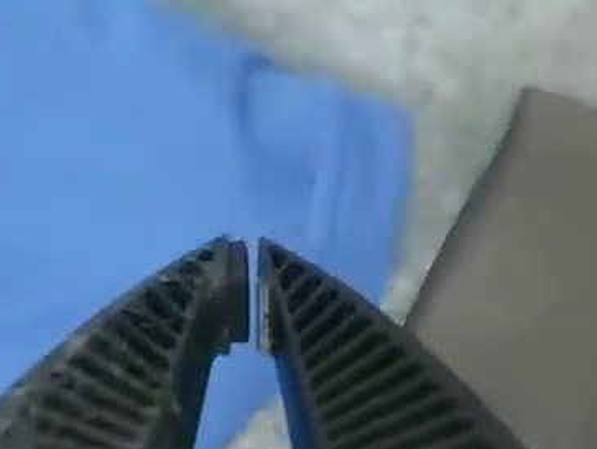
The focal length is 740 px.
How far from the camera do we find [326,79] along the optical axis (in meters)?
0.187

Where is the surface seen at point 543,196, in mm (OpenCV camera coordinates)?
(63, -7, 194)

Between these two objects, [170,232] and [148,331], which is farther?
[170,232]

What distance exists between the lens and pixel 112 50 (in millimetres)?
181

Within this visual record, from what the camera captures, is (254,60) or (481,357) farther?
(481,357)

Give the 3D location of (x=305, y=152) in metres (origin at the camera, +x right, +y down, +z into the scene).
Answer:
(0.002, -0.019, 0.193)

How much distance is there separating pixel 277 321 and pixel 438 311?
0.321 feet

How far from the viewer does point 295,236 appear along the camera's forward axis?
0.201 meters

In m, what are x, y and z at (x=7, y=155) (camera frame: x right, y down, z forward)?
(-0.074, -0.018, 0.190)

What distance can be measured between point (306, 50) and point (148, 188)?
55mm

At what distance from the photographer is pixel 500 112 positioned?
0.193m

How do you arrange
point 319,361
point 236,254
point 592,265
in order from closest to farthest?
point 319,361 → point 236,254 → point 592,265

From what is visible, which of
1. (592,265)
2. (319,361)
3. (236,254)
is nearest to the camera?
(319,361)

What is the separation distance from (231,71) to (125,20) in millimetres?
28

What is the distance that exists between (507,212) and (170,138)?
90 mm

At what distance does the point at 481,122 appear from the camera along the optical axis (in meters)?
0.194

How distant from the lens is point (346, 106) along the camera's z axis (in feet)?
0.620

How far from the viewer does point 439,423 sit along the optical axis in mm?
91

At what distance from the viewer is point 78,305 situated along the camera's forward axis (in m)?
0.208

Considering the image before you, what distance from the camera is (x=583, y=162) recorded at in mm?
188

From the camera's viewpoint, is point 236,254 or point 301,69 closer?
point 236,254

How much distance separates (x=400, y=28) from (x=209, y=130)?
0.055 metres

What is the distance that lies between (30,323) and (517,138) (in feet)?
0.460
